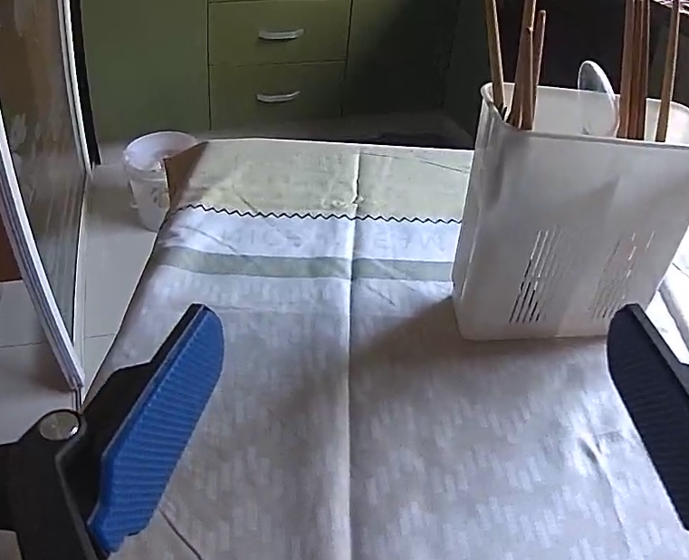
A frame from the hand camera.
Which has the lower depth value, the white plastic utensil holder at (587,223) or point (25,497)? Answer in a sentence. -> When the white plastic utensil holder at (587,223) and point (25,497) are compared by distance to the camera, the closer is point (25,497).
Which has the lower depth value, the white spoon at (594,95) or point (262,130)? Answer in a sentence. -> When the white spoon at (594,95) and point (262,130) are compared by distance to the camera, the closer is the white spoon at (594,95).
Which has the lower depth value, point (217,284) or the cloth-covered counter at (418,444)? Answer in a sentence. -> When point (217,284) and the cloth-covered counter at (418,444) are compared by distance to the camera, the closer is the cloth-covered counter at (418,444).
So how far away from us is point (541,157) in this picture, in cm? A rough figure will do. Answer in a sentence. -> Point (541,157) sits 26 centimetres from the camera.
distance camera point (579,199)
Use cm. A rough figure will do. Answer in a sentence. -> Measured from the camera, point (579,199) is 28 centimetres away.
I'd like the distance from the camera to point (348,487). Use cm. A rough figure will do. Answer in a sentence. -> Measured from the camera, point (348,487) is 28 centimetres away.
